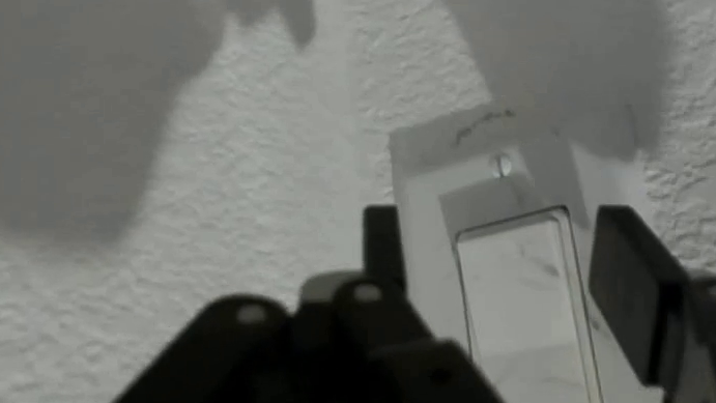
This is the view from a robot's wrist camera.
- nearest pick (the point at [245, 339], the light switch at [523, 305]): the point at [245, 339]
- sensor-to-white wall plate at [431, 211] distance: 22cm
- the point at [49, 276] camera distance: 16cm
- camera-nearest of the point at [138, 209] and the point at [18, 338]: the point at [18, 338]
